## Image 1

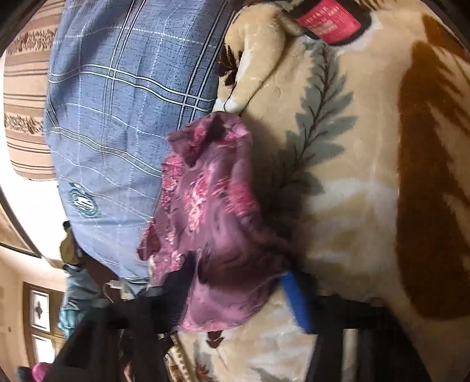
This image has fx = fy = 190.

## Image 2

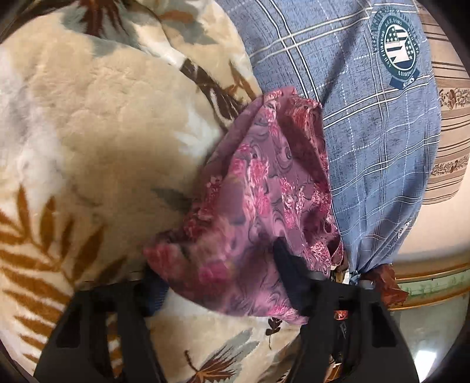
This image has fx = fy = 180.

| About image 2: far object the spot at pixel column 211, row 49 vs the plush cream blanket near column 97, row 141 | the spot at pixel column 211, row 49 |
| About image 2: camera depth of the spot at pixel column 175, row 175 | 12.5 centimeters |
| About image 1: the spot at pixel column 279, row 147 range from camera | 14.3 centimeters |
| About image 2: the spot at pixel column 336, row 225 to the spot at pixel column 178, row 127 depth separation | 25.1 centimeters |
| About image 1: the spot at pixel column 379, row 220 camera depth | 6.5 centimeters |
